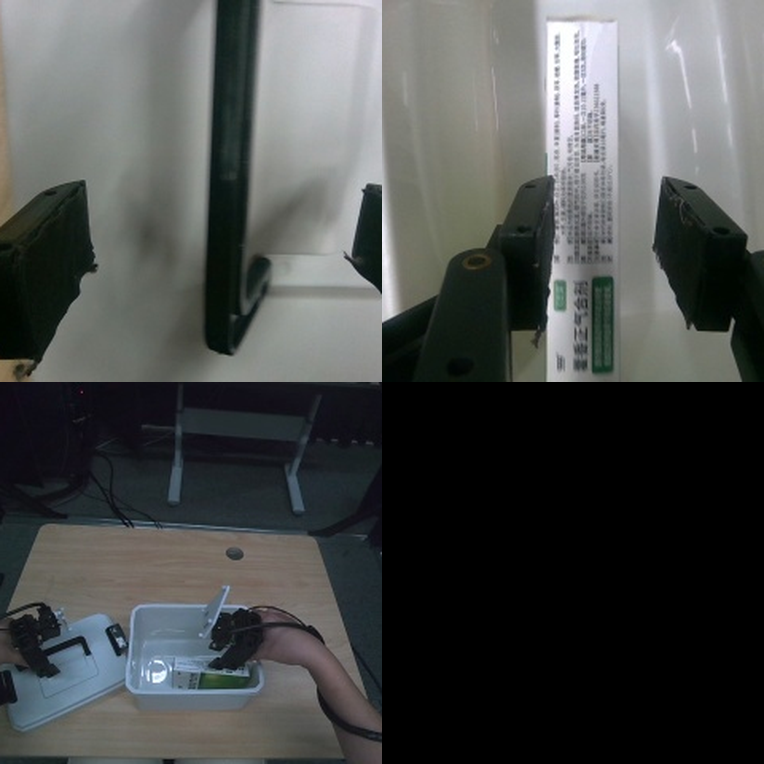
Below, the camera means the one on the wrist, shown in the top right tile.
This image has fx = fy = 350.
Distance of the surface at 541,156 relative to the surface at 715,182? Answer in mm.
about 117 mm

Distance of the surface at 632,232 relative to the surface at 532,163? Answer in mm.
about 81 mm

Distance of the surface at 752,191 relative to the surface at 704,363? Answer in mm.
about 117 mm

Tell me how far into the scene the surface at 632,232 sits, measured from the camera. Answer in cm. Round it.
about 23 cm

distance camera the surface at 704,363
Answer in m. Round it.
about 0.23 m

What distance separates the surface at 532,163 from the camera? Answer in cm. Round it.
about 23 cm

